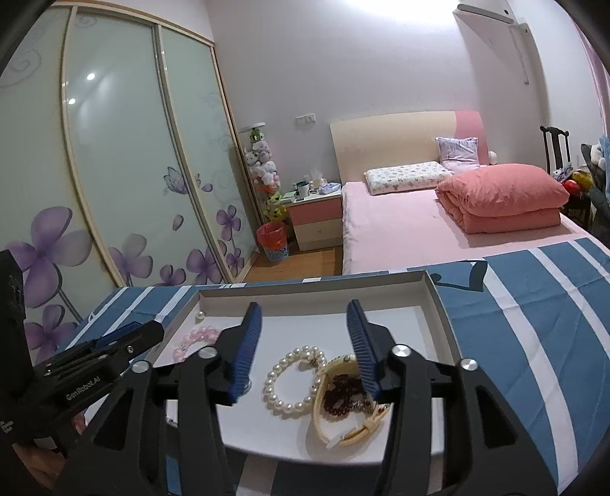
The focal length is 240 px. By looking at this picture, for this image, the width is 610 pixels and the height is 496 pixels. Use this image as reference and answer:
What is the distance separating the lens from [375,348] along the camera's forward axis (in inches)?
3.12

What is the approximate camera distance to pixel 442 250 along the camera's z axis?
85.9 centimetres

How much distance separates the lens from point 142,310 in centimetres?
38.3

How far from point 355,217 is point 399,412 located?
4.473ft

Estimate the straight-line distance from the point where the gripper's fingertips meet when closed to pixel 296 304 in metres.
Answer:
0.177

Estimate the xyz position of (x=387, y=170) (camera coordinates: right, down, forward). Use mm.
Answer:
(671, -628, 1756)

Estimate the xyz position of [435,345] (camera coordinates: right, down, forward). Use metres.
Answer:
(0.131, 0.097, 0.195)

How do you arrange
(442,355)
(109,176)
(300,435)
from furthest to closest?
1. (109,176)
2. (442,355)
3. (300,435)

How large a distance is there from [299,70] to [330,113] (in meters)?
0.517

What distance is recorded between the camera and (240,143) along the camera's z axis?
2021 millimetres

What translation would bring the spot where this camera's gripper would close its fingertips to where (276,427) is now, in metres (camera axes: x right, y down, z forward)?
(-0.026, 0.121, 0.031)

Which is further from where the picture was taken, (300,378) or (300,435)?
(300,378)

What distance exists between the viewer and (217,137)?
5.788 feet

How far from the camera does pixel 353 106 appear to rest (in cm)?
177.6

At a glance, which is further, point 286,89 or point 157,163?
point 286,89

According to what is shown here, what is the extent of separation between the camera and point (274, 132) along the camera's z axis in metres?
1.995

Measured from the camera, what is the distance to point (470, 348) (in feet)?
0.579

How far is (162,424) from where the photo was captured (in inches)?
2.03

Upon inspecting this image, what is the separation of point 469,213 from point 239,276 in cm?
167.5

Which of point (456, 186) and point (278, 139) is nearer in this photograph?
point (456, 186)

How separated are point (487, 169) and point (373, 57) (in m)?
1.459

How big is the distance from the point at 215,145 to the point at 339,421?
2006mm

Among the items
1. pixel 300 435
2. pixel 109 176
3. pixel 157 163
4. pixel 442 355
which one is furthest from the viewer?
pixel 157 163

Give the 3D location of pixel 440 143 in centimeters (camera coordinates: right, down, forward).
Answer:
(116.8, -89.3, 163.1)

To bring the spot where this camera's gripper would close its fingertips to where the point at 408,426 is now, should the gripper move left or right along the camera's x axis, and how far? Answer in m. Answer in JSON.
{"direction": "right", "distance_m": 0.025}

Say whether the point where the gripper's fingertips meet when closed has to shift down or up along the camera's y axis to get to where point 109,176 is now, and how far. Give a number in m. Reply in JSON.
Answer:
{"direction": "up", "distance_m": 0.378}

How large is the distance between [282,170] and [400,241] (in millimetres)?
1495
